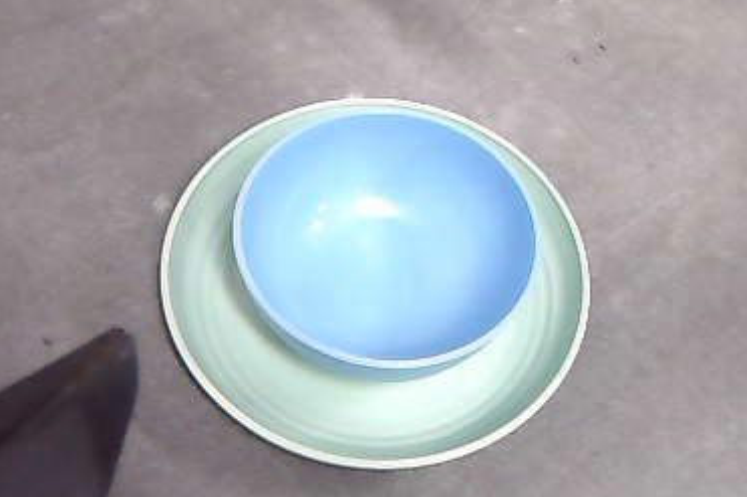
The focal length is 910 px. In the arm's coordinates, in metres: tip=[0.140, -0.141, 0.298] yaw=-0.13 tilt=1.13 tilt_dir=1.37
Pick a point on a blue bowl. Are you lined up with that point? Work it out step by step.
Blue bowl: pixel (387, 236)
Spot straight below the gripper: below the image
Gap right in the image ≈ -0.007 m
Gap up in the image ≈ 0.219 m
Image right, in the arm's axes = (cos(yaw), sin(yaw)) = (cos(-0.13), sin(-0.13)) = (0.992, -0.130)
Image up, in the arm's axes = (-sin(yaw), cos(yaw)) = (0.130, 0.992)
Move = gap right · image right + gap up · image up = -0.007 · (0.992, -0.130) + 0.219 · (0.130, 0.992) = (0.022, 0.218) m
Goal = tip + move = (0.140, -0.141) + (0.022, 0.218) = (0.162, 0.077) m
Distance to move = √(0.022² + 0.218²) = 0.219 m
Lined up (within 0.02 m)? 0.219 ≥ 0.02, so no
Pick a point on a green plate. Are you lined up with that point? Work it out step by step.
Green plate: pixel (554, 294)
Spot straight below the gripper: below the image
Gap right in the image ≈ 0.079 m
Gap up in the image ≈ 0.194 m
Image right, in the arm's axes = (cos(yaw), sin(yaw)) = (cos(-0.13), sin(-0.13)) = (0.992, -0.130)
Image up, in the arm's axes = (-sin(yaw), cos(yaw)) = (0.130, 0.992)
Move = gap right · image right + gap up · image up = 0.079 · (0.992, -0.130) + 0.194 · (0.130, 0.992) = (0.104, 0.182) m
Goal = tip + move = (0.140, -0.141) + (0.104, 0.182) = (0.244, 0.041) m
Distance to move = √(0.104² + 0.182²) = 0.210 m
Lined up (within 0.02 m)? 0.210 ≥ 0.02, so no
